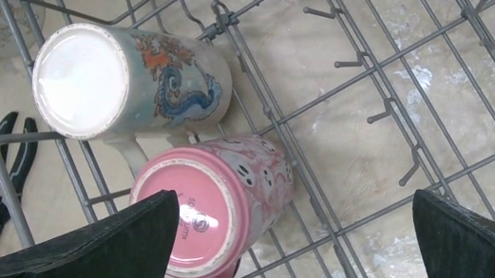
Prompt: Is the cream dragon mug seen at (131, 85) small enough across to fit a 0.04 m opening?
Response: No

Prompt: how long is the cream dragon mug seen at (131, 85)
Response: 0.152 m end to end.

Prompt: what is distance of the pink mug seen at (217, 194) to the camera
Response: Depth: 0.256 m.

